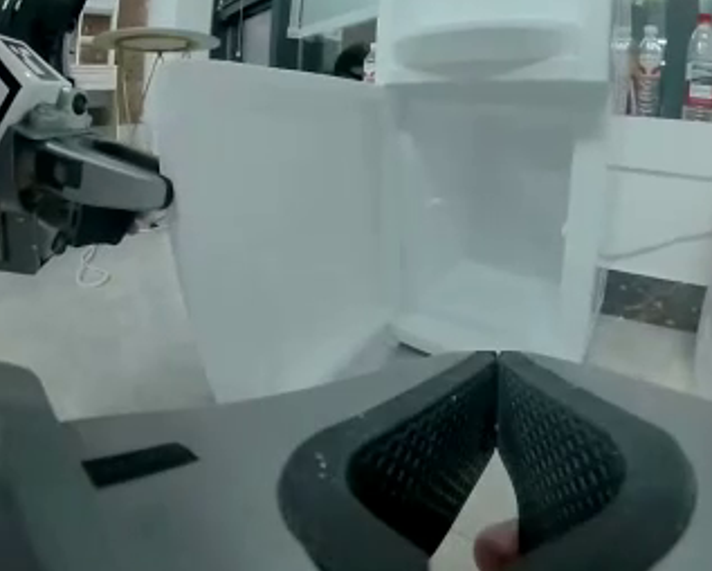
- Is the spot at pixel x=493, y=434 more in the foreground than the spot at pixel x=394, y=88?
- yes
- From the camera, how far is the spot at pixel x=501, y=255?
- It's roughly 44.8 cm from the lens.
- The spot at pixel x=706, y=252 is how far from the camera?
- It's about 35.9 cm away.
